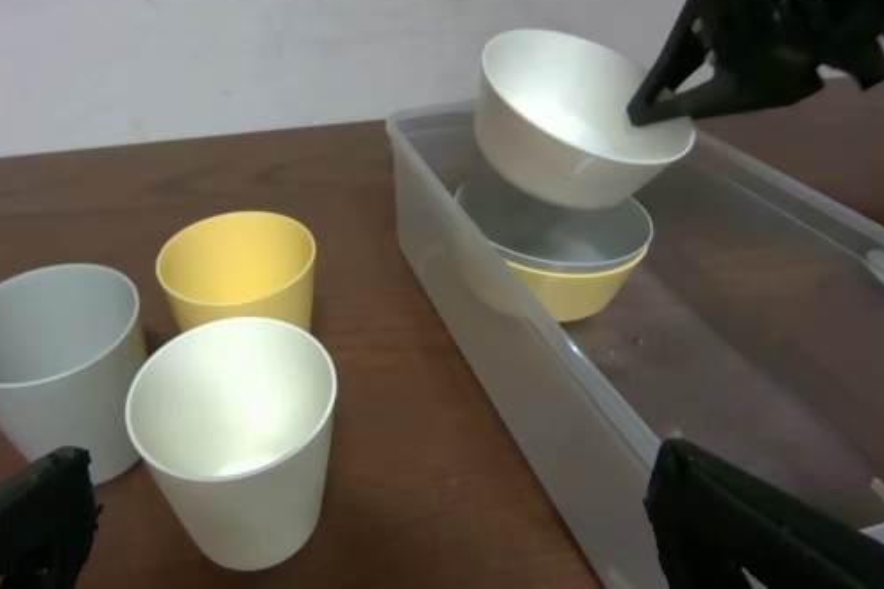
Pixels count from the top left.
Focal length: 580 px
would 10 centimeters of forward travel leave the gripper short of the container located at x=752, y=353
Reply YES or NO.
YES
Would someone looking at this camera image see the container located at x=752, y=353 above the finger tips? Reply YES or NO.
YES
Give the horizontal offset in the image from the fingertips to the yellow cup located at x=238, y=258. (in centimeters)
left by 6.6 centimeters
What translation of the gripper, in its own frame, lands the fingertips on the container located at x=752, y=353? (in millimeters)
right by 231 millimeters, then down by 122 millimeters, then forward by 212 millimeters
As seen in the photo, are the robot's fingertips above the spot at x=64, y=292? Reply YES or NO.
NO
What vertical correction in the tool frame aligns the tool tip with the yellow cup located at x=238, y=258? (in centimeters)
down by 6.2 centimeters
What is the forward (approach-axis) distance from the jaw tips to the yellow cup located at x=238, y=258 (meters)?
0.215 meters
